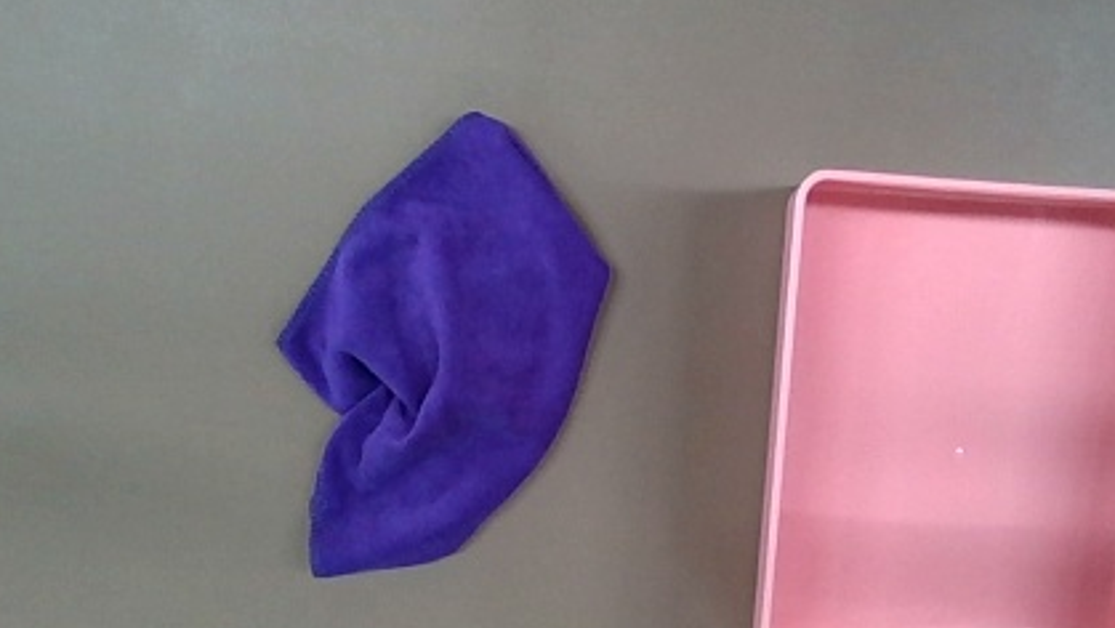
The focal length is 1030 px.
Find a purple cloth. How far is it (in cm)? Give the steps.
Position in the image: (445, 320)
Edge pixels: (325, 265), (530, 470)
Apparent size = sqrt((530 - 325)**2 + (470 - 265)**2) = 290 px
Actual size ~ 16.2 cm
Depth = focal length * actual size / apparent size = 1030 * 16.2 / 290 = 57.5 cm
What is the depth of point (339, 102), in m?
0.56
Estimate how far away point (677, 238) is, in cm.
58.0
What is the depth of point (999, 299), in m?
0.59
